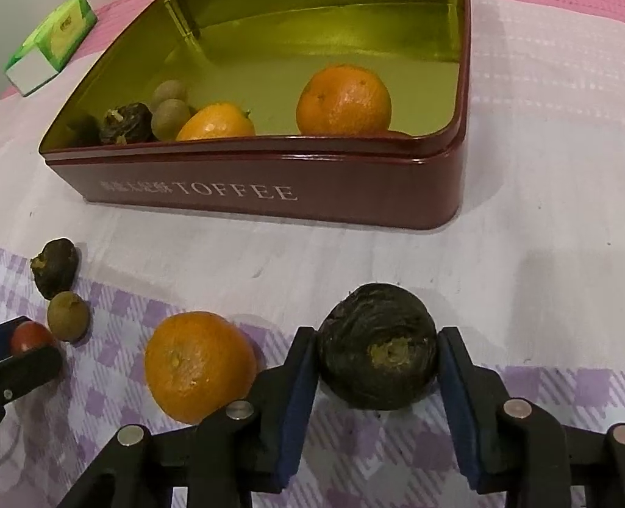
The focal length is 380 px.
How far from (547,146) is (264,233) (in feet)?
0.436

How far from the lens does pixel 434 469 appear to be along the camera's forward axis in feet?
0.342

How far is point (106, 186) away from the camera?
184 millimetres

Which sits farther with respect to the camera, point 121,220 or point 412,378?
point 121,220

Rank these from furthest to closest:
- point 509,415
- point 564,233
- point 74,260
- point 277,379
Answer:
point 74,260, point 564,233, point 277,379, point 509,415

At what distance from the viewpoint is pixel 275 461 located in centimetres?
7.0

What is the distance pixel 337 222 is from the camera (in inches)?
6.06

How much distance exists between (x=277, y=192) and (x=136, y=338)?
0.314 ft

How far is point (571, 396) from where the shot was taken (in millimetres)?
97

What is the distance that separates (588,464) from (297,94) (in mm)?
206

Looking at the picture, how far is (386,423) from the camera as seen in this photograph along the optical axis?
116 millimetres

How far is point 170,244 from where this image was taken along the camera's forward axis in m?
0.177

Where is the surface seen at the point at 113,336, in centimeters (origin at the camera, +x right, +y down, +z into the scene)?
(-10.0, 4.1, 16.6)

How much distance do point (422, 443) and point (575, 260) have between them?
0.088 m

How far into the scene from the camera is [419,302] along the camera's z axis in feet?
0.365

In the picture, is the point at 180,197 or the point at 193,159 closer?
the point at 193,159

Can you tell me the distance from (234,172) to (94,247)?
0.393 feet

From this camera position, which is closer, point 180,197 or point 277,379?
point 277,379

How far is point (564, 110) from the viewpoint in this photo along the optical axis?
144mm

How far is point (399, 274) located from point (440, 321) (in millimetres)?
24

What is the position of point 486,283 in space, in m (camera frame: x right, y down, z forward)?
(0.062, 0.011, 0.125)

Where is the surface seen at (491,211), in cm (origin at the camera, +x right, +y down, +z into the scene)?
(7.0, -1.7, 13.6)

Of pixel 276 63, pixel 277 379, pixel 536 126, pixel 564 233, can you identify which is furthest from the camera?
pixel 276 63
